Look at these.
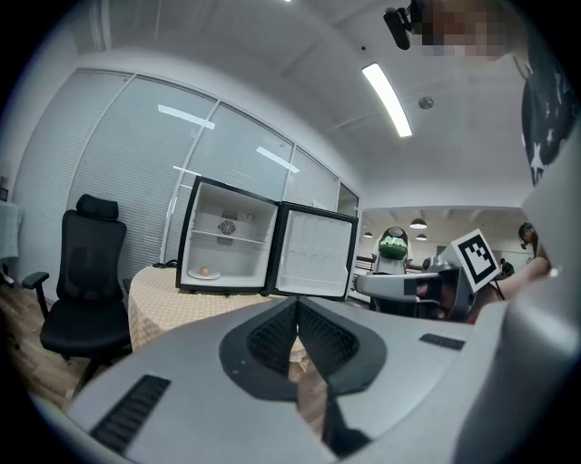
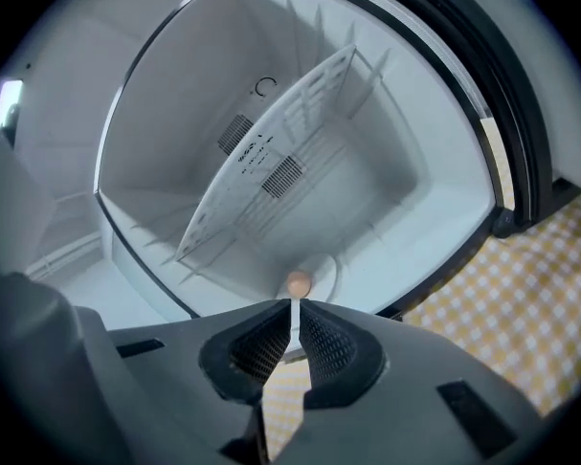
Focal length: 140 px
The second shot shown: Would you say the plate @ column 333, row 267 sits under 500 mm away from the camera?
yes

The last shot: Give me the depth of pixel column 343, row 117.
215 mm

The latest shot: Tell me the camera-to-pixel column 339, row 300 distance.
179 mm

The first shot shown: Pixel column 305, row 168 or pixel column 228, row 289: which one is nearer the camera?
pixel column 228, row 289

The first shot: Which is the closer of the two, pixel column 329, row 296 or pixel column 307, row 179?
pixel column 329, row 296

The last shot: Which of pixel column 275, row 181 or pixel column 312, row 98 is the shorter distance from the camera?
pixel column 312, row 98

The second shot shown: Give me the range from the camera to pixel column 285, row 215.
322 mm

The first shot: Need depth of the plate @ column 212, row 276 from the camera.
575 mm

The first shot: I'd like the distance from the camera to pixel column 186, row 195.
1011 mm

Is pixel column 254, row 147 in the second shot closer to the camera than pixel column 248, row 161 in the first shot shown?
yes

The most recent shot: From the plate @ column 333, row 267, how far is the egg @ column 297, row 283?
63 mm

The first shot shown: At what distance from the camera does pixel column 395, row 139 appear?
2162 mm

